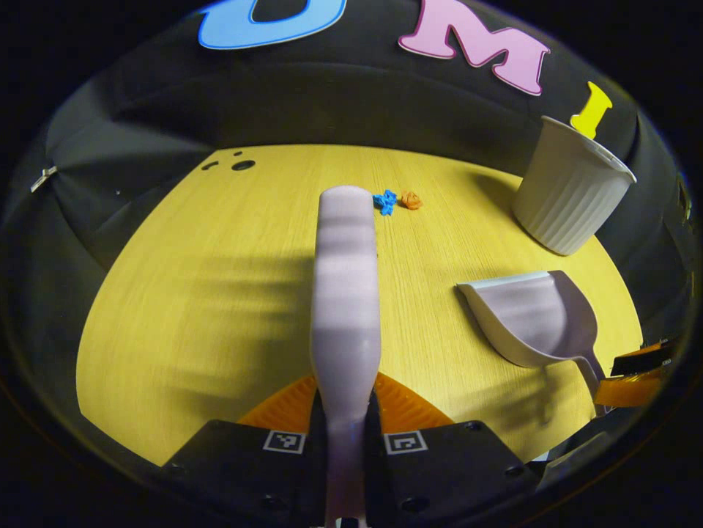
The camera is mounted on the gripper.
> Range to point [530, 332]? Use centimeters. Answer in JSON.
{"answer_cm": 19.8}
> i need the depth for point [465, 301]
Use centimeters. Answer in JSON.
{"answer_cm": 24.5}
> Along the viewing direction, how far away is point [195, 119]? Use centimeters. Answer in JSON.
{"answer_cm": 35.2}
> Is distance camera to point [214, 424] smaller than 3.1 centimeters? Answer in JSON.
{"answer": false}
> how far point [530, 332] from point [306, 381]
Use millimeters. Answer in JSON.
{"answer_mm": 243}
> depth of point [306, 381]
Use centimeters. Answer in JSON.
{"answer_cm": 12.0}
